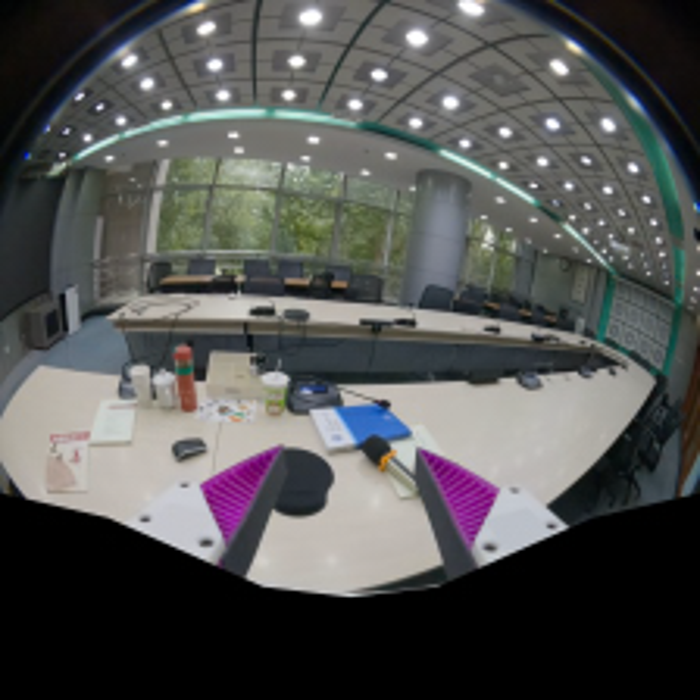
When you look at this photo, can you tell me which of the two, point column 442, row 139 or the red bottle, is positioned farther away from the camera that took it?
point column 442, row 139
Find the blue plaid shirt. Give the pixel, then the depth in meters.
Blue plaid shirt not visible
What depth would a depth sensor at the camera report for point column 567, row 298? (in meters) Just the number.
7.37
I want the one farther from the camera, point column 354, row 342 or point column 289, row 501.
point column 354, row 342
